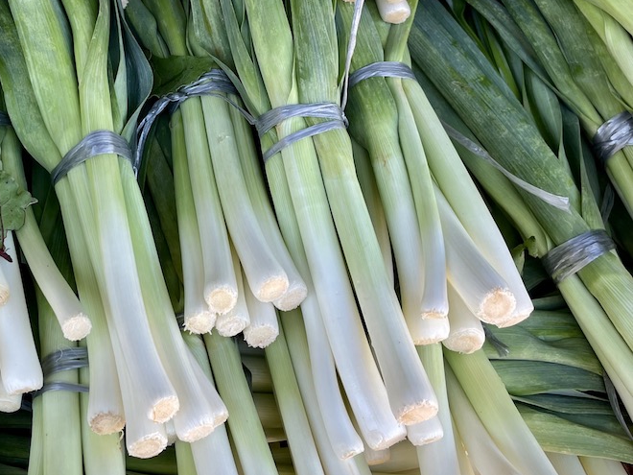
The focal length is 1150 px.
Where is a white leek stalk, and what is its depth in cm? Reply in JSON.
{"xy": [189, 247], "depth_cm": 78.6}
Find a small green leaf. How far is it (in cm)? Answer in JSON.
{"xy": [4, 203], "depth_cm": 79.1}
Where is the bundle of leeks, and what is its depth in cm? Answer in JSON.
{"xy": [303, 85], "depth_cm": 79.7}
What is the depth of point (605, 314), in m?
0.81
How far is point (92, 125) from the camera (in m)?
0.81
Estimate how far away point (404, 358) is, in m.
0.70
